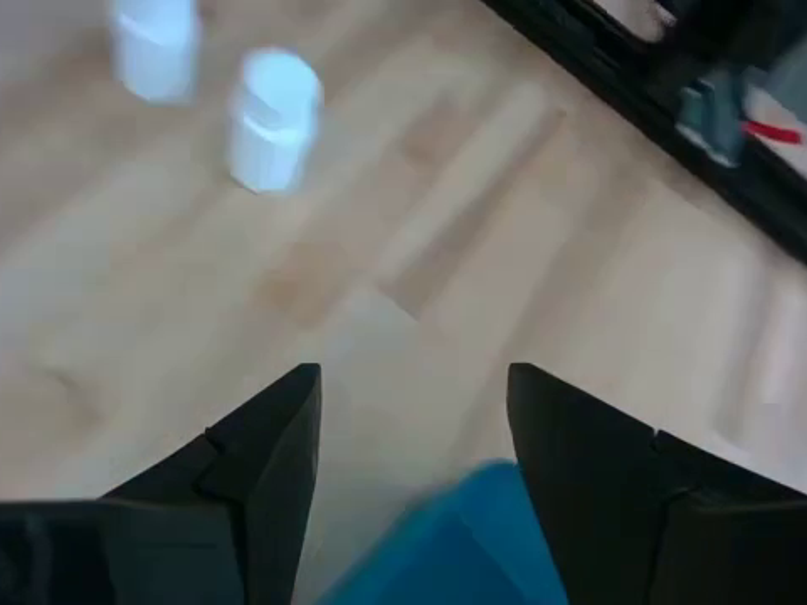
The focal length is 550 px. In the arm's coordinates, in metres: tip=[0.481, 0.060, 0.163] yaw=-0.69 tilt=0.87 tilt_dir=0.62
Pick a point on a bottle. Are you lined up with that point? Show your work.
Bottle: at (274, 110)
Spot straight below the gripper: (287, 498)
Gap right in the image ≈ -0.030 m
Gap up in the image ≈ 0.164 m
Image right, in the arm's axes = (cos(yaw), sin(yaw)) = (cos(-0.69), sin(-0.69)) = (0.771, -0.637)
Image up, in the arm's axes = (-sin(yaw), cos(yaw)) = (0.637, 0.771)
Move = gap right · image right + gap up · image up = -0.030 · (0.771, -0.637) + 0.164 · (0.637, 0.771) = (0.081, 0.146) m
Target = tip + move = (0.481, 0.060) + (0.081, 0.146) = (0.562, 0.206) m
Length of the move = √(0.081² + 0.146²) = 0.167 m
Lined up (within 0.02 m)? 0.167 ≥ 0.02, so no
